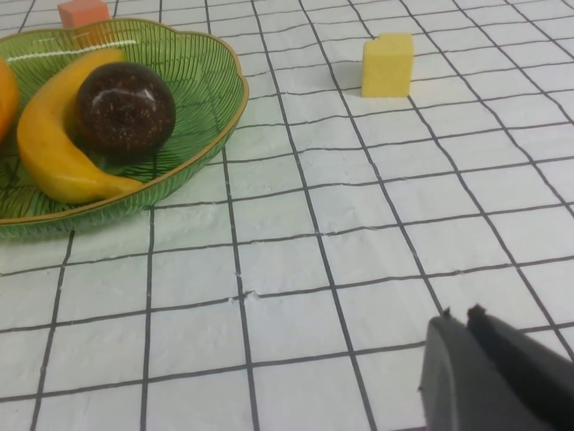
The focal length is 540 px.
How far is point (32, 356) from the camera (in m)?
0.26
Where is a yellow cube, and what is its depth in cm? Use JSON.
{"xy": [389, 49], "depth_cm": 39.1}
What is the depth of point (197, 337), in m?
0.26
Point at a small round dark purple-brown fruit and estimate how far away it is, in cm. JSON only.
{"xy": [123, 102], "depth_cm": 33.1}
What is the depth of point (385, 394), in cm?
23.4
